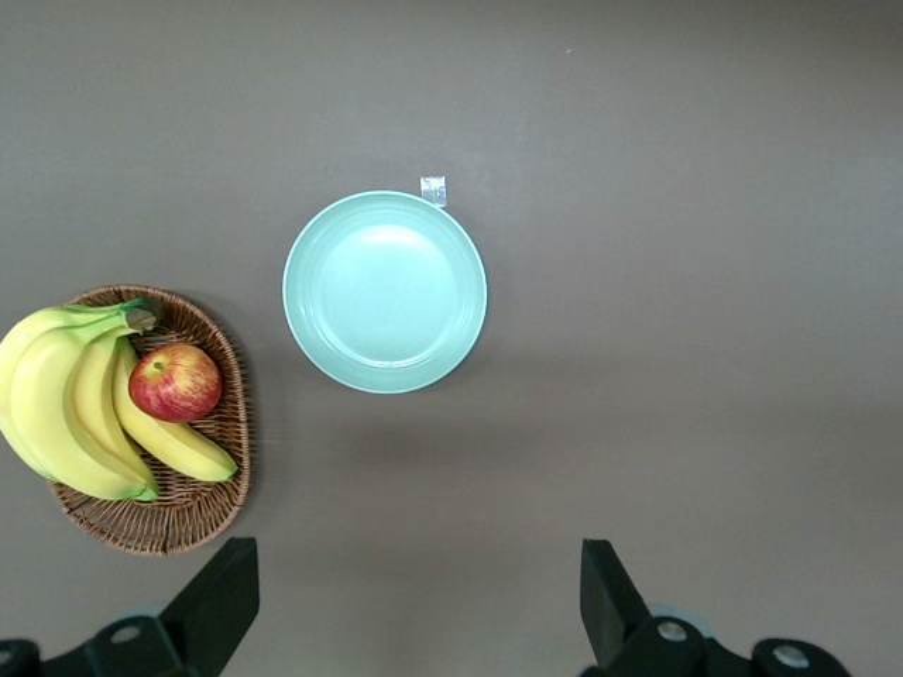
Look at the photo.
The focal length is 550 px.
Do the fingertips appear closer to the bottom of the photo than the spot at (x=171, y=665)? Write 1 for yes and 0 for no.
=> 0
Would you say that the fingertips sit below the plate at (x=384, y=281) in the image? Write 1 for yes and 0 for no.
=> 1
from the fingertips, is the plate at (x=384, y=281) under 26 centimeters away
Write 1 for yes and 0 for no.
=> 0
